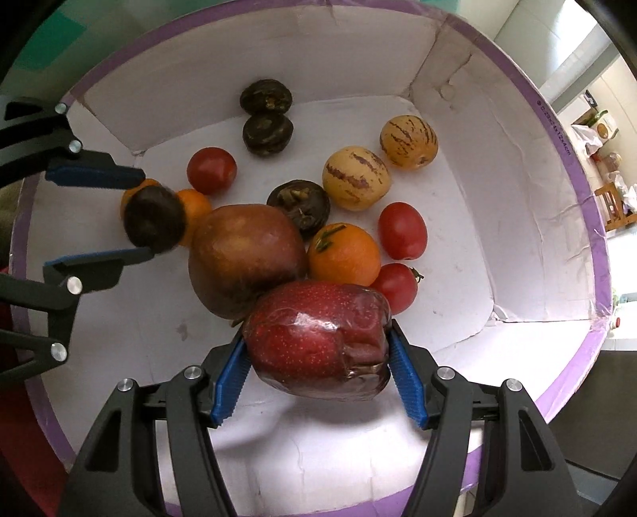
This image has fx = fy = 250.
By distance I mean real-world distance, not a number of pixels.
| direct distance the spot at pixel (255, 350)–the spot at pixel (337, 346) | 3 cm |
| the spot at pixel (157, 170) distance from lens | 17 cm |
| range the spot at pixel (157, 170) to the spot at pixel (421, 194) | 22 cm |
| the spot at pixel (497, 170) range from camera | 14 cm |
| viewer distance to the spot at pixel (421, 194) | 18 cm |
| point-to-point distance the spot at pixel (480, 206)–the spot at pixel (167, 95) | 27 cm |
| measured depth of the spot at pixel (167, 95) | 13 cm |
